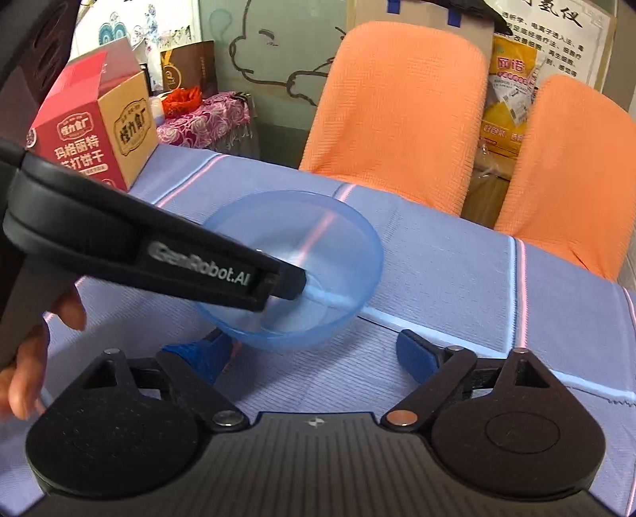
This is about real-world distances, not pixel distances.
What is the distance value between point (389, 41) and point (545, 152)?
0.417 meters

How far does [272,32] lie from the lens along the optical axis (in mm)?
1036

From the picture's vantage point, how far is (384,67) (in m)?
0.539

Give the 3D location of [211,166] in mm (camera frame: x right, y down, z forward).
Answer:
(-113, -98, 290)

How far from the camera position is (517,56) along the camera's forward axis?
24.45 inches

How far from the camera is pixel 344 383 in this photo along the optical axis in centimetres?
14.3

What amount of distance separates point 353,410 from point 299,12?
1.366m

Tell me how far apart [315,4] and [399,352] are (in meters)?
1.313

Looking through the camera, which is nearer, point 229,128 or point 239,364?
point 239,364

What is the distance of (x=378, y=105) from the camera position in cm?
58.8

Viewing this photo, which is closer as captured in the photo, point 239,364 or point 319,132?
point 239,364

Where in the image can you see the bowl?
(341,265)

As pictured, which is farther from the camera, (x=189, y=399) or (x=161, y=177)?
(x=161, y=177)

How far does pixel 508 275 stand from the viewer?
7.49 inches

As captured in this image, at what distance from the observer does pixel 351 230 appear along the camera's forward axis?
155 mm

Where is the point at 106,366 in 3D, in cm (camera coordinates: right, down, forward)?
(-6.5, 3.3, 6.9)

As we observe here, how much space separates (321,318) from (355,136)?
23.21 inches

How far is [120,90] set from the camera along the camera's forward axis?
21.0cm
